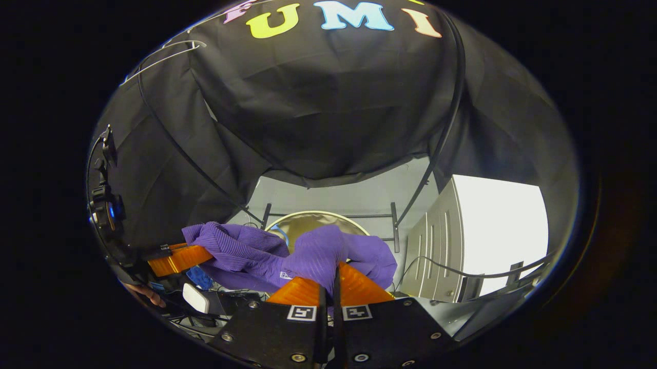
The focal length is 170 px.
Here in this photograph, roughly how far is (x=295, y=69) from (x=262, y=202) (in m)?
0.935

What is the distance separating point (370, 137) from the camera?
32.60 inches

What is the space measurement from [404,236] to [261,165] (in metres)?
1.034

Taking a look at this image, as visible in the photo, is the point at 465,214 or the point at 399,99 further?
the point at 399,99

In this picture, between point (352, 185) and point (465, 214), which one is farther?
point (352, 185)

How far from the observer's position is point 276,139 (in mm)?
867

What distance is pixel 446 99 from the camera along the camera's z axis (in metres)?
0.613

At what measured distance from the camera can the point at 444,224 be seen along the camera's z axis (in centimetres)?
37.0

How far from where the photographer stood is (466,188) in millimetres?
326

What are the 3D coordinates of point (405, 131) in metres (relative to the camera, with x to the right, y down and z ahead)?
(0.429, -0.365, 0.805)

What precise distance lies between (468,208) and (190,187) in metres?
1.291

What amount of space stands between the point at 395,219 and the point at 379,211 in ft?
0.365

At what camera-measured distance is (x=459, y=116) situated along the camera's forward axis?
636 millimetres

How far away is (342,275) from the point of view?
11.0 cm

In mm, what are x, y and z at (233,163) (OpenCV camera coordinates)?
(-679, -198, 1004)

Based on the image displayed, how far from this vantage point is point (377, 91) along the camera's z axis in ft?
2.034
